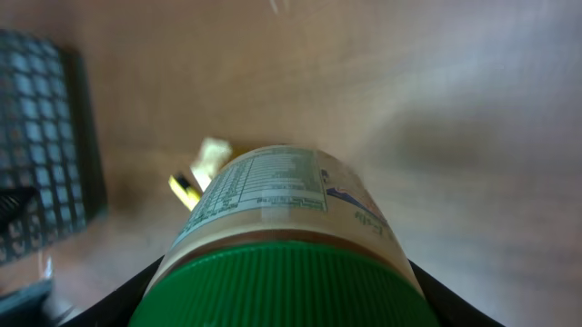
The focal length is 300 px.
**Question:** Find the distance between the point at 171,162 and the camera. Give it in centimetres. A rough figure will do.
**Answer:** 45 centimetres

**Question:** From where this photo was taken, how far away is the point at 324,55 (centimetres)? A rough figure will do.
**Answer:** 30 centimetres

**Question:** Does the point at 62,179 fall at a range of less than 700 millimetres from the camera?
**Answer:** Yes

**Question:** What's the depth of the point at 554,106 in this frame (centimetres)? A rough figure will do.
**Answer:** 22 centimetres

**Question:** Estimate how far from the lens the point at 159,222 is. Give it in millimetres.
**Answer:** 493 millimetres

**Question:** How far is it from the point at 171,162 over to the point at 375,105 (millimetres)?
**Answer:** 319 millimetres

